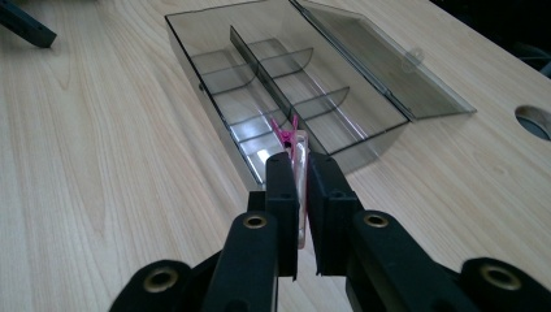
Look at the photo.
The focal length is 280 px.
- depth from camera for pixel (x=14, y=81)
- 0.239 metres
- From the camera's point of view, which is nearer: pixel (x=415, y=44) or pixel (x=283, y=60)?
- pixel (x=283, y=60)
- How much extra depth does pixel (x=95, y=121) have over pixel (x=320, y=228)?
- 0.146 metres
